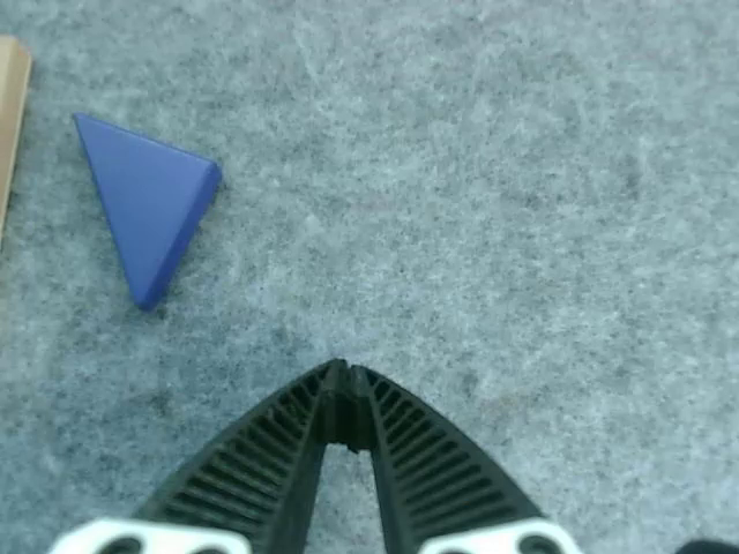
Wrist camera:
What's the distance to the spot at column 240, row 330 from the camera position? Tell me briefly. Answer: Somewhere near 14.7 centimeters.
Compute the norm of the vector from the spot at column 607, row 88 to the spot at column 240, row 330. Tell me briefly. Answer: Roughly 13.3 centimeters.
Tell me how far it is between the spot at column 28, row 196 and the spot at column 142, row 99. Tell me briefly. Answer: Around 4.6 centimeters, point to point.
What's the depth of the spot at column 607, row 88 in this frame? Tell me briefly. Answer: Roughly 16.2 centimeters.
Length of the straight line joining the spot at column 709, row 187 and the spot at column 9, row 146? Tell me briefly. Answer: Roughly 21.0 centimeters.
